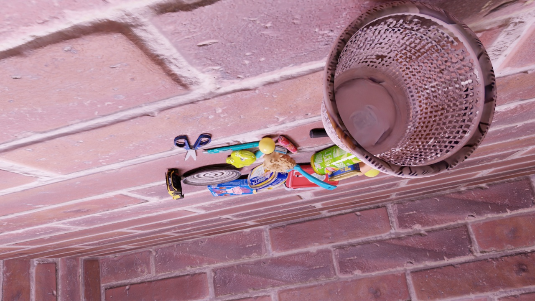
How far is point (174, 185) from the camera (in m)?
1.095
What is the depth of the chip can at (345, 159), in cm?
108.0
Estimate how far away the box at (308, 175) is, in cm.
131.6
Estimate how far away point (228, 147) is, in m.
0.950
